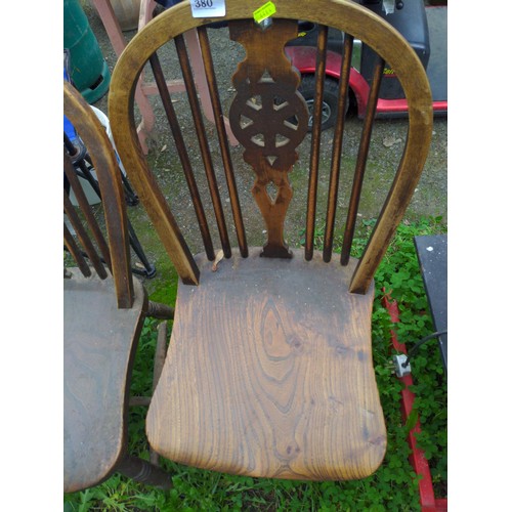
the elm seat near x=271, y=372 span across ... 42.9 centimeters
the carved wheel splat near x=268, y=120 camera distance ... 109.0 centimeters
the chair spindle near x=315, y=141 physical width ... 1.3 centimeters
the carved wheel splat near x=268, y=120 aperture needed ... 11.5 centimeters
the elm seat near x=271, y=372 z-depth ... 121.1 centimeters
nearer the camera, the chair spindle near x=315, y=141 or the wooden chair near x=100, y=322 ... the chair spindle
